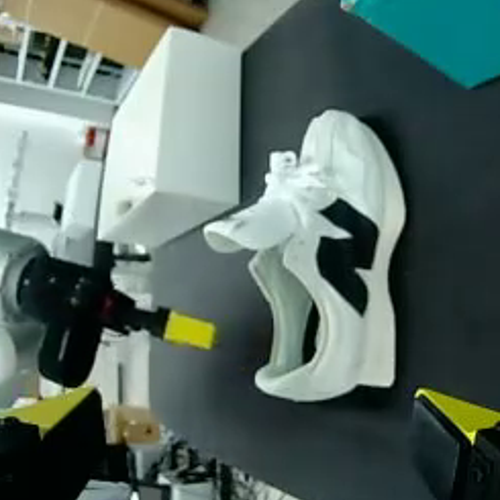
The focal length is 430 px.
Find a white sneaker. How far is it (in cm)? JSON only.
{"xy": [323, 231], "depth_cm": 37.9}
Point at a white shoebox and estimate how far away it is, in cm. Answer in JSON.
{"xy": [172, 141], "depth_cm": 62.3}
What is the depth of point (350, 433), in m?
0.41
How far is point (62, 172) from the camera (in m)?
4.56
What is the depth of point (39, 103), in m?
4.48
